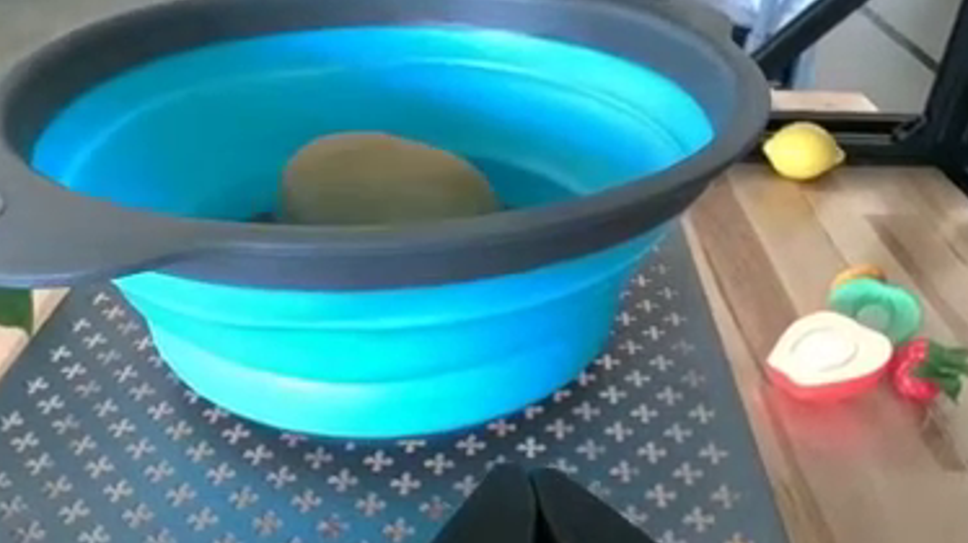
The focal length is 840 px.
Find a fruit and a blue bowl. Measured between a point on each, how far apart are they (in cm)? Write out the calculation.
Fruit: at (832, 355), depth ~ 46.8 cm
Blue bowl: at (366, 332), depth ~ 18.3 cm
Gap across the image ~ 23.3 cm
Depth gap = 46.8 - 18.3 = 28.5 cm
Straight-line distance = sqrt(gap across the image**2 + depth gap**2) = sqrt(23.3**2 + 28.5**2) = 36.8 cm
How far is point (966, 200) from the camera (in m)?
0.707
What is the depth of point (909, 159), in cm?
75.5
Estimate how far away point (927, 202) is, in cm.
70.3
